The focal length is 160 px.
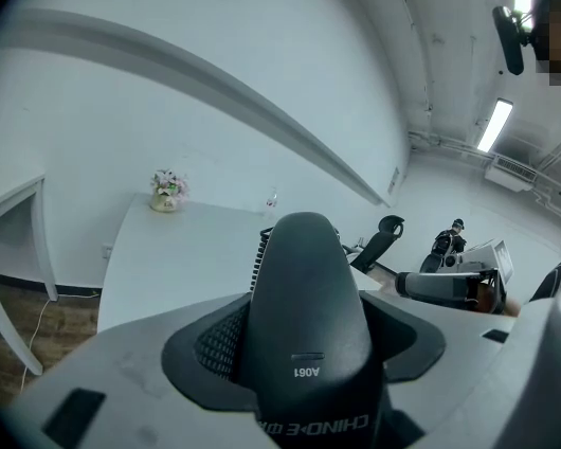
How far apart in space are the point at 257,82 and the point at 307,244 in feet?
3.40

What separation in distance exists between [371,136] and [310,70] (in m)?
1.17

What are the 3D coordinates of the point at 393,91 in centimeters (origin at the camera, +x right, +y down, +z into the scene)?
(157.3, -194.0, 152.6)

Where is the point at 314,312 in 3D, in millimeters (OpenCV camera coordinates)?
(16, 44, 73)

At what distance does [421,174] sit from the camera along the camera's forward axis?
273.3 cm

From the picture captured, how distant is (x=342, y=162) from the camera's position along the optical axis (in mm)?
1515

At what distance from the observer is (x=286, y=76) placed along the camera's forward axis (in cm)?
79.0

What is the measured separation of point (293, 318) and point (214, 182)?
1067mm

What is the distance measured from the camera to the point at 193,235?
23.80 inches

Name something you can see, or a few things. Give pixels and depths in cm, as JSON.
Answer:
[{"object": "handset", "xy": [306, 316], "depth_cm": 7.3}]

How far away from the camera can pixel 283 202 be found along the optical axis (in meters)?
1.42

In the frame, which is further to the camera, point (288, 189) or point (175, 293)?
point (288, 189)

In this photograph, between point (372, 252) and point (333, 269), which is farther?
point (372, 252)

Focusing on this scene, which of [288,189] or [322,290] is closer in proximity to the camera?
[322,290]

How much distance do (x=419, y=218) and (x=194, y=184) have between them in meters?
4.01

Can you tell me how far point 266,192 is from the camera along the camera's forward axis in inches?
49.86

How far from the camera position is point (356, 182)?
2057 millimetres

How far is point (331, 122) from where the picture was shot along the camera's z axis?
1164 mm
